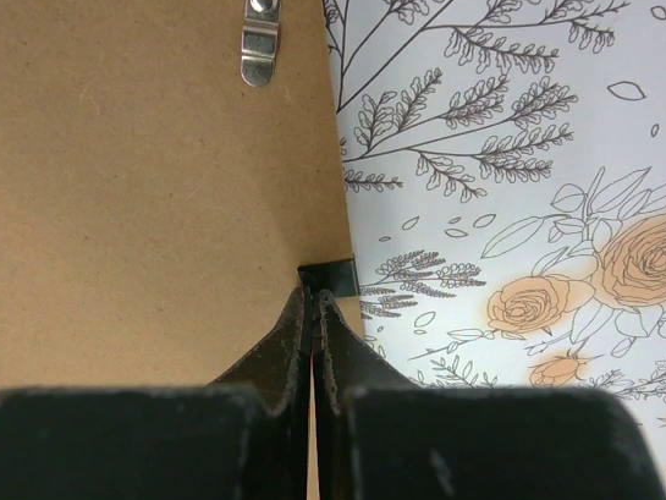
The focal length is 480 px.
**Roughly how far is the surface at (325, 226) from the surface at (146, 210) in the actual scene? Report lengths in cm.**
5.2 cm

**What depth does the camera see the surface at (135, 274) at? Report lengths in cm.**
14.9 cm

**What distance is the surface at (146, 210) from the camera at? Report lengths in cm.**
13.5 cm

**Who's closer to the camera, the surface at (621, 360) or the surface at (552, 38)?**
the surface at (552, 38)

**I need the depth offset of the surface at (325, 226) relative to the surface at (193, 87), please. Report lengths in cm.**
2.6 cm

**Tell me the distance between the camera and the surface at (205, 281). Report lengths in cm.**
15.1 cm

